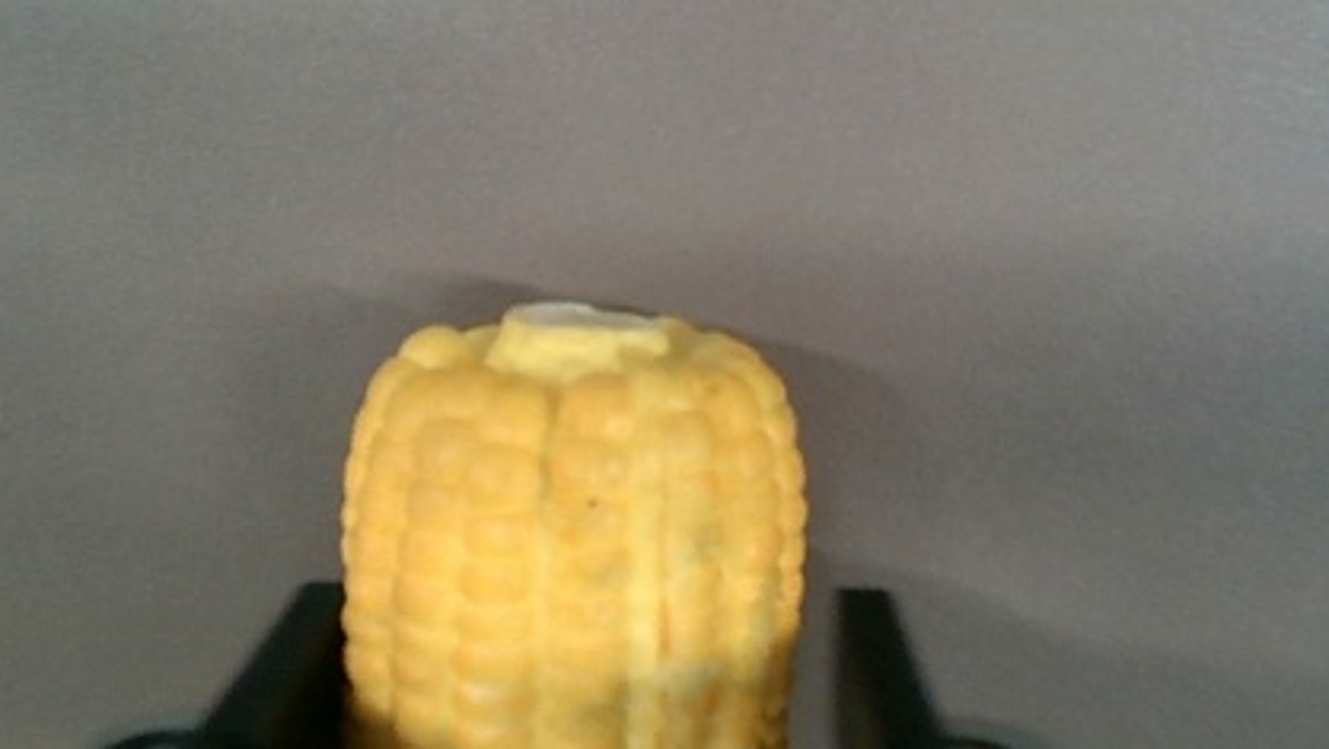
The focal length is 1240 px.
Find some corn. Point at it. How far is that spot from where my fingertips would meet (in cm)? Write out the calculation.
Where the fingertips would meet: at (605, 648), depth ≈ 16.4 cm
Corn: at (575, 479), depth ≈ 11.9 cm
Forward = object depth − fingertip depth = 11.9 − 16.4 = -4.5 cm
Right of the fingertips ≈ 0.0 cm
Down from the fingertips ≈ -3.3 cm
Total distance = √(forward² + right² + down²) = √((-4.5)² + 0.0² + (-3.3)²) = 5.6 cm
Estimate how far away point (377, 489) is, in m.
0.127
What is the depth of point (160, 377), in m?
0.162
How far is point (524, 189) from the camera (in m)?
0.158
